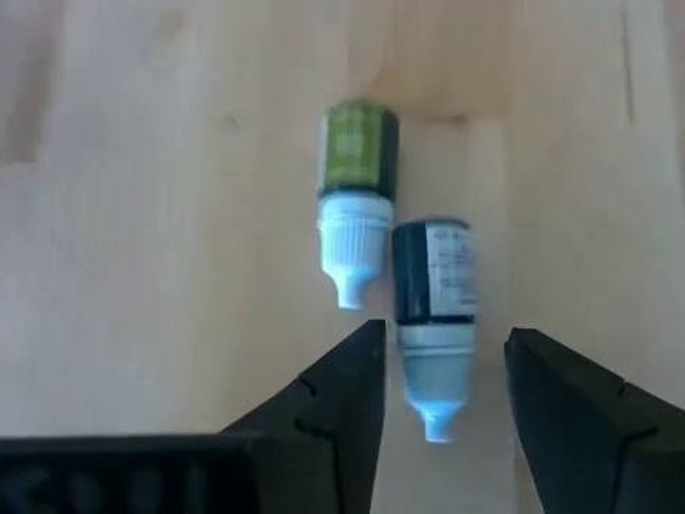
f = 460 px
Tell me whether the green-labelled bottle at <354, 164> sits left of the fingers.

yes

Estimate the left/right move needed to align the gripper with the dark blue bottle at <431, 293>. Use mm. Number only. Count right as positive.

-4

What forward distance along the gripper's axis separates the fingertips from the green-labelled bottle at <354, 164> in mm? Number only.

21

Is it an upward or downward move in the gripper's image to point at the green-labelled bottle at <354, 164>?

up

